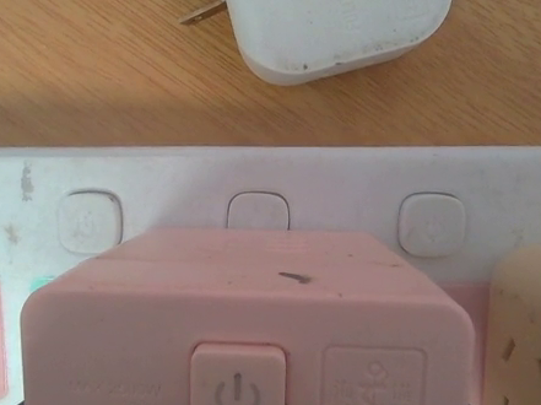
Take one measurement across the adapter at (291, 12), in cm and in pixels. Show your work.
Physical size ≈ 6.8 cm
Opposite edges: (193, 12), (447, 12)
Size in pixels = 447 - 193 = 254 px
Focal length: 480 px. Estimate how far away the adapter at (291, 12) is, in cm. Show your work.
Depth = focal length · physical size / size in pixels = 480 · 6.8 / 254 = 12.9 cm
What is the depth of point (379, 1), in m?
0.121
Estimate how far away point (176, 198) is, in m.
0.119
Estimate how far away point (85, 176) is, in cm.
11.9
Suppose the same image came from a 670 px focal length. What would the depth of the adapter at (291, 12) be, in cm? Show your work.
Depth = focal length · physical size / size in pixels = 670 · 6.8 / 254 = 17.9 cm
